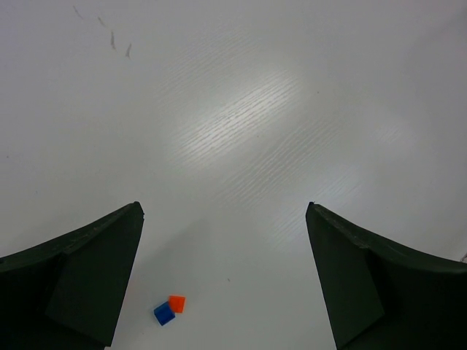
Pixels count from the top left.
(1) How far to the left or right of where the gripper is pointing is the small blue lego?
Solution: Roughly 66 millimeters to the left.
